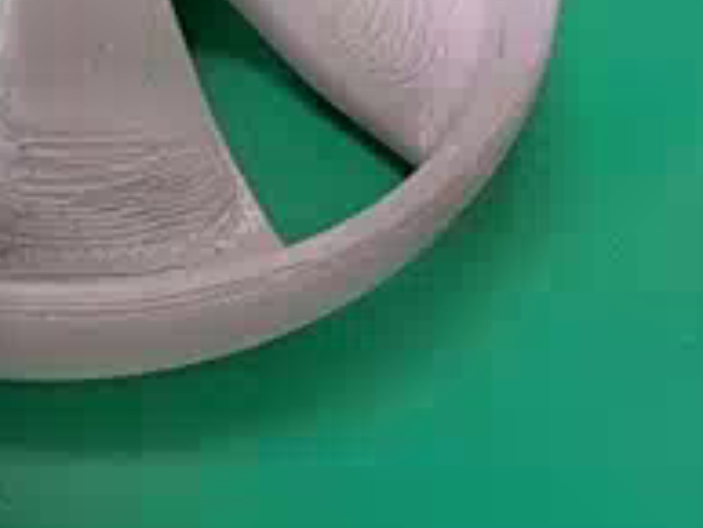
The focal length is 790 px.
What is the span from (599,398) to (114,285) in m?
0.15

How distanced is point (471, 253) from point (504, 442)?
0.06 meters

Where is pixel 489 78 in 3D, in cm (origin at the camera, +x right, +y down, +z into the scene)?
(3.7, -5.1, 22.1)

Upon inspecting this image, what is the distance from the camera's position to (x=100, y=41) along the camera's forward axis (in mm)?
193

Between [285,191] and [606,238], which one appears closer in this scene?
[285,191]

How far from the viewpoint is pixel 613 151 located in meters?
0.28

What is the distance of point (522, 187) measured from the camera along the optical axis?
0.27m

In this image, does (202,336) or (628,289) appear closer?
(202,336)

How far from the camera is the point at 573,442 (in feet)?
0.78

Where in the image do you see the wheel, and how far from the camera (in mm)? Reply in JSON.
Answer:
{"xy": [103, 318], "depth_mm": 157}

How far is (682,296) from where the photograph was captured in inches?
10.69

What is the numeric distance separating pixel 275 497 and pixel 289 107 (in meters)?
0.12

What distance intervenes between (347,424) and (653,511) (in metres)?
0.10

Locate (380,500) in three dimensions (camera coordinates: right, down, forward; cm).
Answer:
(0.7, 6.3, 21.2)

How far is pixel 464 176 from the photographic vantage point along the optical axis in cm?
19.8

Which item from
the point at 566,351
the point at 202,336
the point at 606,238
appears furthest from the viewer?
the point at 606,238

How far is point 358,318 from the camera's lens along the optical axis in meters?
0.23

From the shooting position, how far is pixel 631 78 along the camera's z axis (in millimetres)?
301
